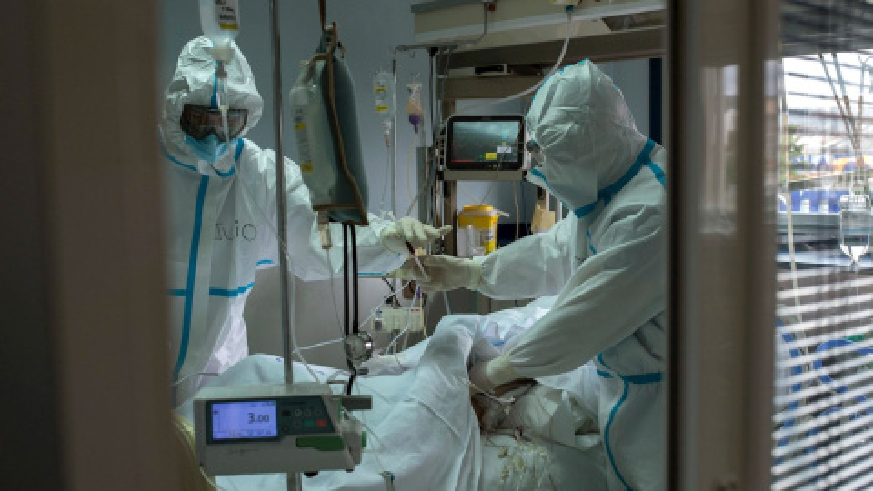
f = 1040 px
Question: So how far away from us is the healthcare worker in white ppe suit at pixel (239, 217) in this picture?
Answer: 305 cm

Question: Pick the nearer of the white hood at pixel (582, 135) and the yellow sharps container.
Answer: the white hood

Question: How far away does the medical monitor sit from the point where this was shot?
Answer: 333 cm

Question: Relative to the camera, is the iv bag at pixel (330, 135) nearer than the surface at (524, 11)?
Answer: yes

